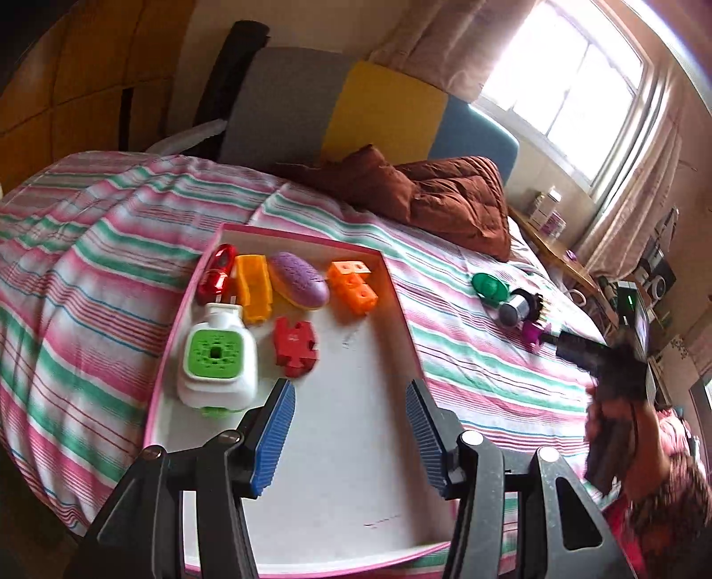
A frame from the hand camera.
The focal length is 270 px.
**What depth does the camera see point (x=319, y=126) at (m)? Just the number.**
0.796

**What depth does the camera see point (x=344, y=461) at (m)? Just the number.**
0.168

**If you measured straight from point (x=441, y=320) to point (x=343, y=332) with a ruler, what would you get (m)? Just the number.**
0.138

**How far is point (x=416, y=200) from me, looking through this camera (m)? Just the number.**
0.463

